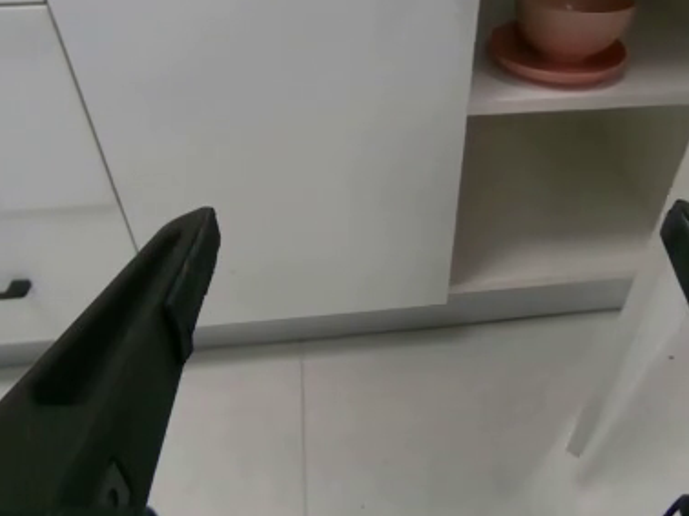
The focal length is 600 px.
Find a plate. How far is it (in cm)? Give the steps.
Pixel: (549, 70)
Edge pixels: (486, 47), (625, 71)
Span in pixels = √((625 − 486)² + (71 − 47)²) = 141 px
Physical span ≈ 16.9 cm
Distance from the camera = focal length × physical span ÷ span in pixels = 600 × 16.9 ÷ 141 = 71.9 cm
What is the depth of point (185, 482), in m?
0.757
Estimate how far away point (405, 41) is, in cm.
60.0
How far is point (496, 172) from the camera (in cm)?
102.9
